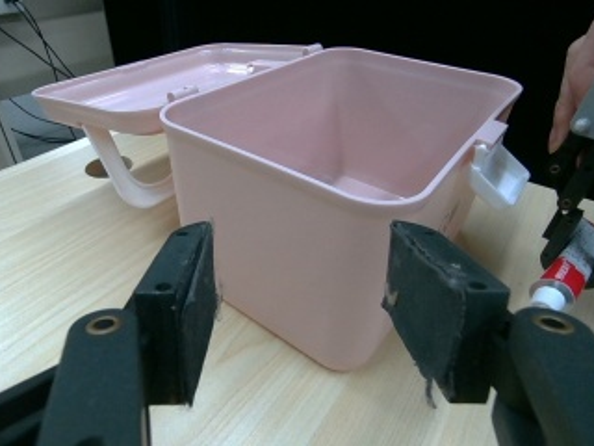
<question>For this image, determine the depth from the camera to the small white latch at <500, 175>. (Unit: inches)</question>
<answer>Maybe 8.9 inches.</answer>
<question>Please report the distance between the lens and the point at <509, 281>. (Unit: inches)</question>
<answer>12.5 inches, roughly.</answer>
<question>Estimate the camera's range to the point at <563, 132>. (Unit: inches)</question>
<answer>It's about 9.7 inches away.</answer>
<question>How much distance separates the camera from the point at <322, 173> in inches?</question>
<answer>Depth: 16.4 inches.</answer>
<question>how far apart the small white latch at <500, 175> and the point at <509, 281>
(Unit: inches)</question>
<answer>My estimate is 5.0 inches.</answer>
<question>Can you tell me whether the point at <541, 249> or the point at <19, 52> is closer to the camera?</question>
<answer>That's the point at <541, 249>.</answer>
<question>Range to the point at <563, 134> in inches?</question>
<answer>Somewhere near 9.8 inches.</answer>
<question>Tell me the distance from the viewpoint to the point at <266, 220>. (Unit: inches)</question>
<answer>I'd estimate 8.0 inches.</answer>
